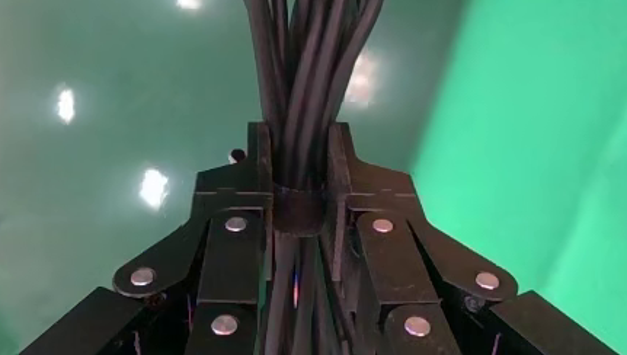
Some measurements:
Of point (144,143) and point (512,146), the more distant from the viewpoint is point (144,143).
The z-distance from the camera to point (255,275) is 108 millimeters.
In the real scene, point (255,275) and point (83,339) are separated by 29 millimeters, point to point.
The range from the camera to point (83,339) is 94 millimeters.
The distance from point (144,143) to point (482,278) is 645 millimeters.
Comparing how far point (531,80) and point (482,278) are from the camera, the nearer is point (482,278).
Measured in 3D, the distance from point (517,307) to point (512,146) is 322 millimeters.
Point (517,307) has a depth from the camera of 106 millimeters.
